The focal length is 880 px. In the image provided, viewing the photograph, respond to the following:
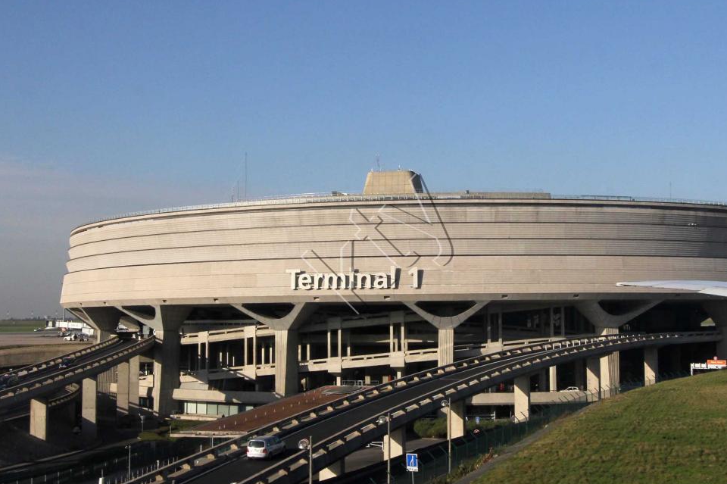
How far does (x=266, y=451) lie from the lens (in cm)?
4430

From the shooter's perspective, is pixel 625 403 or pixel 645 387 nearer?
pixel 625 403

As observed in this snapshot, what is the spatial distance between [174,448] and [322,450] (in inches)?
1266

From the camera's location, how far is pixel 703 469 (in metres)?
36.0

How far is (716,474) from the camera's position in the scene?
34670 mm

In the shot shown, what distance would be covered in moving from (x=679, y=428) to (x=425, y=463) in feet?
47.2

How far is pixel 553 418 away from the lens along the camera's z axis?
60818 mm

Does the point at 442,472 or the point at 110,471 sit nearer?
the point at 442,472

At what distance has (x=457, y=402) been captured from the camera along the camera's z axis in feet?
206

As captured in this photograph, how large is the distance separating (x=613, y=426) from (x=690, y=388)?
23334 mm

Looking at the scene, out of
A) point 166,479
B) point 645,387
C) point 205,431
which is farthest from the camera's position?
point 645,387

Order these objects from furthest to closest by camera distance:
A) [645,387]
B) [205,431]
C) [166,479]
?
[645,387], [205,431], [166,479]

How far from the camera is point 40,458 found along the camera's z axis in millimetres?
78771

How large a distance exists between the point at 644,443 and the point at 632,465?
5471mm

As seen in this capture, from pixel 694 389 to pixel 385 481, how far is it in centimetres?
3219

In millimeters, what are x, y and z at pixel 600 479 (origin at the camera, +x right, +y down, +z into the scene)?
(9577, 9598, 35314)

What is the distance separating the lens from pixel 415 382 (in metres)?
69.3

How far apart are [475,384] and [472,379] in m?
1.13

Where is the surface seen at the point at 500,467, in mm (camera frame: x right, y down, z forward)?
(6181, 10206, 39556)

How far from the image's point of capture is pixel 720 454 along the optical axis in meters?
38.6

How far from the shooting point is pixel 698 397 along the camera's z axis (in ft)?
202

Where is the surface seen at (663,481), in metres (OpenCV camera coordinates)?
(11.72, 9.35, 34.01)

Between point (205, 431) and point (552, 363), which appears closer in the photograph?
point (205, 431)
